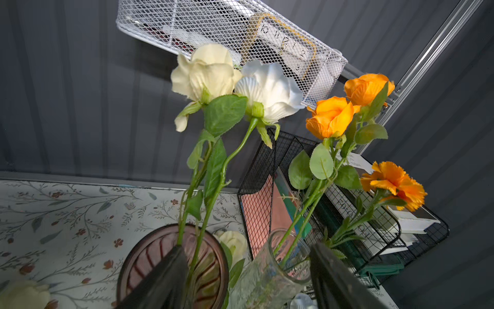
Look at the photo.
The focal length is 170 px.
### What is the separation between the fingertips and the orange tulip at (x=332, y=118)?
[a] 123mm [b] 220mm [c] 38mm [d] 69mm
[b]

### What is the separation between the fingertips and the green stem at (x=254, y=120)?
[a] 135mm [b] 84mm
[a]

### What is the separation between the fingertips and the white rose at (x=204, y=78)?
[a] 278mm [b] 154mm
[b]

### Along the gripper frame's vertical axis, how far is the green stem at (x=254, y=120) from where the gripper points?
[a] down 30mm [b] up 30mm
[b]

